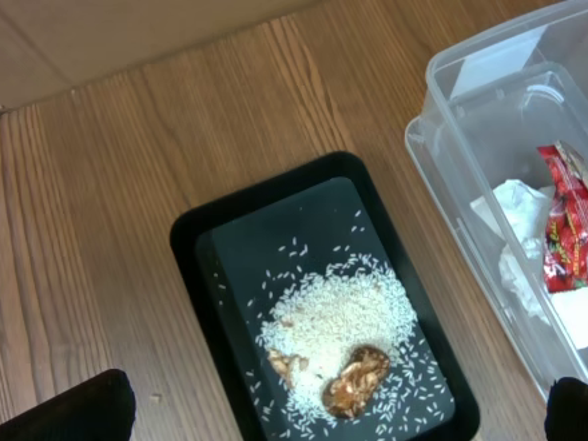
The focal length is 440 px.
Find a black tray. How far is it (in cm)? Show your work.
Location: (306, 206)
Edges: (219, 373), (422, 291)
Size in pixels = √((422 - 219)² + (373 - 291)²) = 219 px
True size ≈ 20.0 cm
Depth = focal length × true size / size in pixels = 440 × 20.0 / 219 = 40.2 cm
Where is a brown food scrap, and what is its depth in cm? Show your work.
Location: (350, 389)
Edges: (335, 414), (377, 349)
Size in pixels = √((377 - 335)² + (414 - 349)²) = 77 px
True size ≈ 6.8 cm
Depth = focal length × true size / size in pixels = 440 × 6.8 / 77 = 38.9 cm
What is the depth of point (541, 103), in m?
0.451
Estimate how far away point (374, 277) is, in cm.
41.0
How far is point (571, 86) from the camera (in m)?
0.448
